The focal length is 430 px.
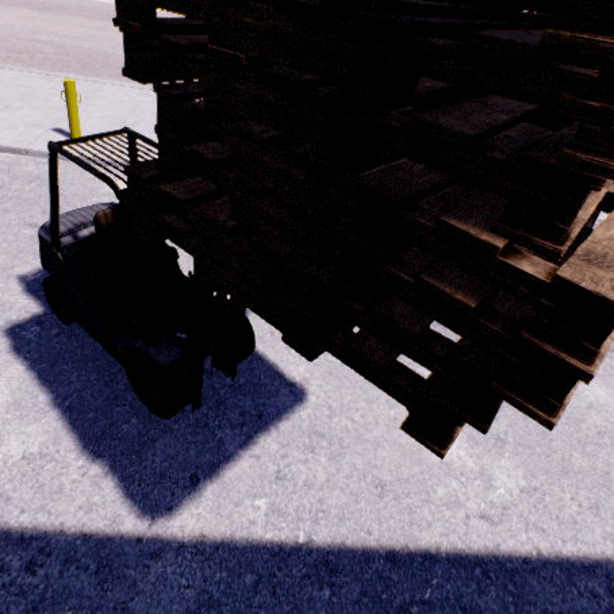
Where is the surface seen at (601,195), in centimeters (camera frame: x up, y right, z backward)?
(37, 95, -145)

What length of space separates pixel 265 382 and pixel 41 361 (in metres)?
2.44

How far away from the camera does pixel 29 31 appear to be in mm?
15368

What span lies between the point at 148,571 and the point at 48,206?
18.8 ft

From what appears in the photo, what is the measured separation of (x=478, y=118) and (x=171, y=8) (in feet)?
3.84

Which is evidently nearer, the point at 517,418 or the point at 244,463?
the point at 244,463

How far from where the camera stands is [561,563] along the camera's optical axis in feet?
13.9

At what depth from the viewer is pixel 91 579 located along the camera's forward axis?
3.31 m

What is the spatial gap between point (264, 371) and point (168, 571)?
6.99ft

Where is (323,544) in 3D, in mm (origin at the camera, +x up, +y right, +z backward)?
(-1947, 116, -3876)

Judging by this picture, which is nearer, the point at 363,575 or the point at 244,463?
the point at 363,575

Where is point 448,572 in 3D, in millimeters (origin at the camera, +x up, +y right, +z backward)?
(-2154, 1137, -3946)

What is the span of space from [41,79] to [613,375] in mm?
14138

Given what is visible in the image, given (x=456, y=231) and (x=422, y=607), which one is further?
(x=422, y=607)

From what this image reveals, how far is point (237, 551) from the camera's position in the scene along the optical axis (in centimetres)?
368

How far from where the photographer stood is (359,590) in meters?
3.69

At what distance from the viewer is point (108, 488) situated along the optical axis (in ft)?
12.4

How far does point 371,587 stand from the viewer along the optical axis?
12.2 feet

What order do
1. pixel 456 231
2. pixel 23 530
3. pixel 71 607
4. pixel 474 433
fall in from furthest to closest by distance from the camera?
pixel 474 433
pixel 23 530
pixel 71 607
pixel 456 231

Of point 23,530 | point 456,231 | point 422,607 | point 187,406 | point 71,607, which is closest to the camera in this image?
point 456,231

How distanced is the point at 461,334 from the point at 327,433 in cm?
356

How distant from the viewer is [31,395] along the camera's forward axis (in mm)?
4232

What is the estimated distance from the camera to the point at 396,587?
3771 mm
